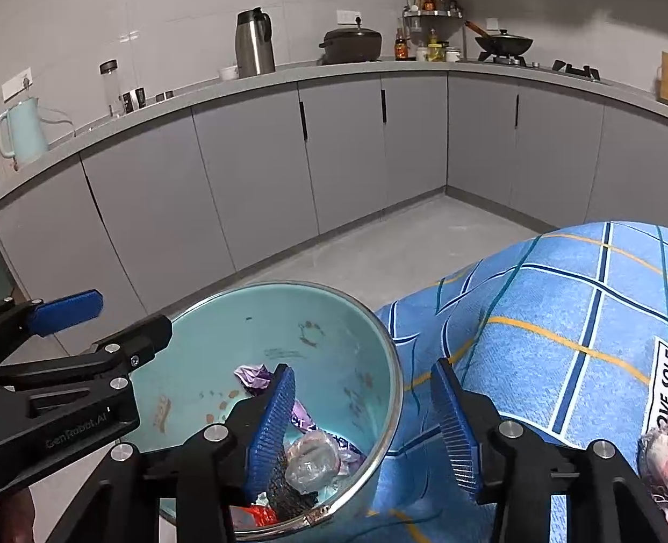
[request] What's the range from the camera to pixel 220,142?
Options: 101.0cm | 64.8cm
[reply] 101.0cm
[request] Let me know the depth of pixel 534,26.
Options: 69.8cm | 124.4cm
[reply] 124.4cm
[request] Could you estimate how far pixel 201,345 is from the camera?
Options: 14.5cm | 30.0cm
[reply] 30.0cm
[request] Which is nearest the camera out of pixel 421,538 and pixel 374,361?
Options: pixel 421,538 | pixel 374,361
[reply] pixel 421,538
